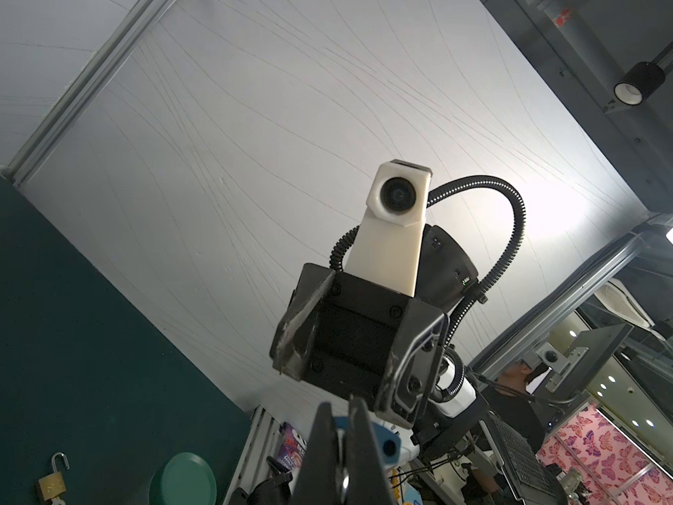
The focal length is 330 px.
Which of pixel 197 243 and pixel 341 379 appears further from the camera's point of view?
pixel 197 243

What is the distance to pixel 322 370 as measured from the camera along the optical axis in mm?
214

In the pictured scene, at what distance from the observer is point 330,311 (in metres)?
0.221

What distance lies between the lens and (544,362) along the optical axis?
75.4cm

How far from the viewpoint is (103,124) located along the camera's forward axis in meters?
0.710

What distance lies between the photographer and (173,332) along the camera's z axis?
2.607 feet

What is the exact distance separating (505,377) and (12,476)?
858 millimetres

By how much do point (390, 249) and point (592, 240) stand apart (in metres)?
0.737

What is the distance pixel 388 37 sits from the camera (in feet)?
2.192

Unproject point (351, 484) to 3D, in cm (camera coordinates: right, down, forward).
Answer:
(0.3, 4.2, 6.7)

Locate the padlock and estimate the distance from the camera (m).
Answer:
(51, 487), 0.411 m

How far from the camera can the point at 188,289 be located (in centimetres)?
77.5

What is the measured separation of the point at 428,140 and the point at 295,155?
0.288 metres

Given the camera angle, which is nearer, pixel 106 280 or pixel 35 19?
pixel 35 19

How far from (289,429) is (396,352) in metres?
0.749

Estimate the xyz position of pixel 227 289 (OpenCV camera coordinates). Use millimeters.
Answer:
(-251, 76, 773)

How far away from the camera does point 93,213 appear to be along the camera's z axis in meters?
0.746

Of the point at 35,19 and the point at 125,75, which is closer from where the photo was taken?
the point at 35,19
